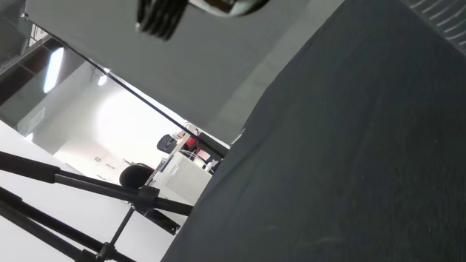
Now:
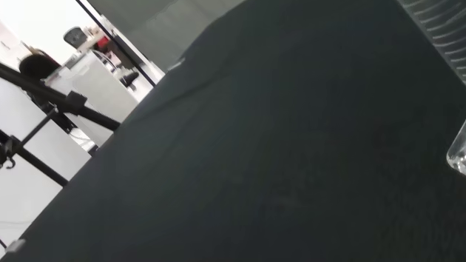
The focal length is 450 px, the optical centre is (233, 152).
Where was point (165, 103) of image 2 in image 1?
[227, 174]
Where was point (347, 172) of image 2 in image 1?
[391, 186]
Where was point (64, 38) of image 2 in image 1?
[157, 147]
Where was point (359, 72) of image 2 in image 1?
[395, 76]
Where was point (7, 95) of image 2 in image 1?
[112, 209]
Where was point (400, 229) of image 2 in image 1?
[458, 236]
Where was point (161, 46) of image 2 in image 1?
[238, 130]
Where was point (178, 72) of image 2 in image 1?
[239, 142]
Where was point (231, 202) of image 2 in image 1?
[279, 255]
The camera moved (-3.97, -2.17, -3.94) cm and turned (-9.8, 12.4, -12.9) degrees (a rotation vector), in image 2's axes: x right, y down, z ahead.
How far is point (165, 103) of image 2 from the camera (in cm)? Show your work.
Match in image 1: (227, 174)
Lens distortion: small
Without the rotation = (227, 174) rotated by (9.8, -12.4, 12.9) degrees = (132, 83)
Shift in x = 132 - 165 = -33 px
Pixels from centre = 132 - 233 = -101 px
Depth = (focal length × move right - pixels from centre × move ahead) / shift = (450 × (-3.97) - (-101) × (-3.94)) / (-33) = (-1786.5 - 397.94) / (-33) = -2184.44 / (-33) = 66.2 cm
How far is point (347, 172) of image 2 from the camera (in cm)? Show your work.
Match in image 1: (391, 186)
Lens distortion: small
Without the rotation = (391, 186) rotated by (9.8, -12.4, 12.9) degrees = (286, 131)
Shift in x = 286 - 347 = -61 px
Pixels from centre = 286 - 233 = 53 px
Depth = (focal length × move right - pixels from centre × move ahead) / shift = (450 × (-3.97) - 53 × (-3.94)) / (-61) = (-1786.5 - (-208.82)) / (-61) = -1577.68 / (-61) = 25.9 cm
